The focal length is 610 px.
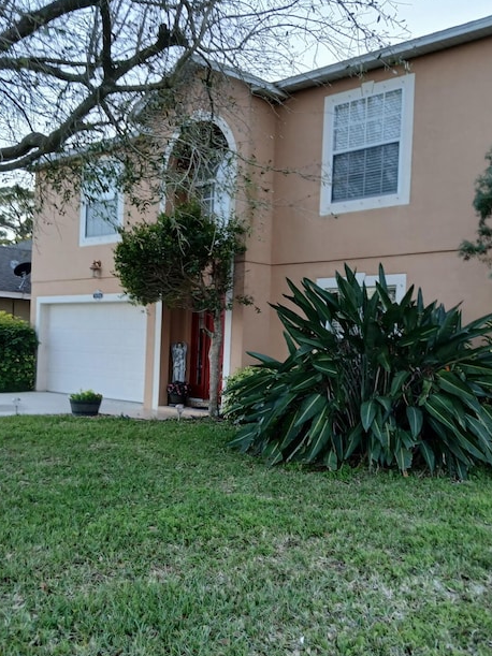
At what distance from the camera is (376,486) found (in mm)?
6160

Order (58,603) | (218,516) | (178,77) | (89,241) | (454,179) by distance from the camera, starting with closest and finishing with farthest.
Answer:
1. (58,603)
2. (218,516)
3. (178,77)
4. (454,179)
5. (89,241)

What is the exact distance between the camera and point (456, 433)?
21.5ft

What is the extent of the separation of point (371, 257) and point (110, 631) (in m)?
8.06

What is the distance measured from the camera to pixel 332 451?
6.90 metres

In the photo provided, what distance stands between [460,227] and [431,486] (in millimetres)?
4525

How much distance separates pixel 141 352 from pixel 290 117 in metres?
5.94

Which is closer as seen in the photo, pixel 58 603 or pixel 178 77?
pixel 58 603

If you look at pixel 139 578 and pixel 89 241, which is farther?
pixel 89 241

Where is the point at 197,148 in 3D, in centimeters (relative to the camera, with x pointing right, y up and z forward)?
(-57, 212, 734)

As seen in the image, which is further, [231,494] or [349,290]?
[349,290]

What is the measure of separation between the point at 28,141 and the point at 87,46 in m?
1.18

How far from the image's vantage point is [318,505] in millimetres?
5497

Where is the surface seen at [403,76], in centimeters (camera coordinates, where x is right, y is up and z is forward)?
(249, 397, 978)

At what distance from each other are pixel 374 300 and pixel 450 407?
4.84 feet

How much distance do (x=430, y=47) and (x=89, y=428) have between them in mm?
7856

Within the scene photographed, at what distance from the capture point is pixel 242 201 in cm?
1111

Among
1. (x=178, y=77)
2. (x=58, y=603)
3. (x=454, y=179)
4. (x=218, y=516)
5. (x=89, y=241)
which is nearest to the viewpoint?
(x=58, y=603)

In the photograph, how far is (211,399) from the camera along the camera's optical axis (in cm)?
1097

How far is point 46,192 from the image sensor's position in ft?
28.9

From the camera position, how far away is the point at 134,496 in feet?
18.6

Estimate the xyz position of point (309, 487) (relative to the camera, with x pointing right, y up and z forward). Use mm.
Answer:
(642, -1608, 6088)

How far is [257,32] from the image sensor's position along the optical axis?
7081 mm
